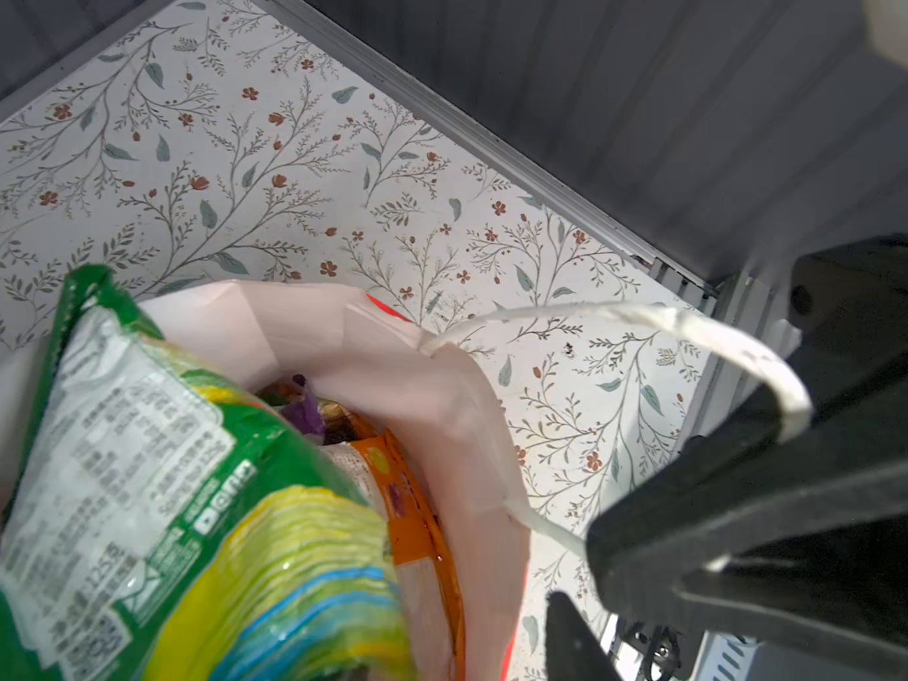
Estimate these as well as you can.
(1) Is the green packet at (191, 581) at a distance of less than 30 mm from the tips of the gripper fingers?
Solution: No.
